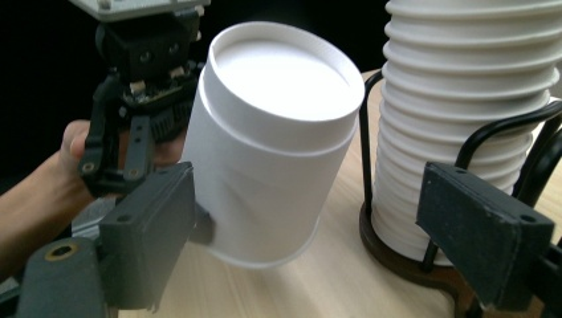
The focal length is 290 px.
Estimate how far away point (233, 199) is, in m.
0.11
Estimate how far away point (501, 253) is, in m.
0.06
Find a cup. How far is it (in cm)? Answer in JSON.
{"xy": [272, 129], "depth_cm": 9.0}
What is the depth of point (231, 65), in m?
0.10
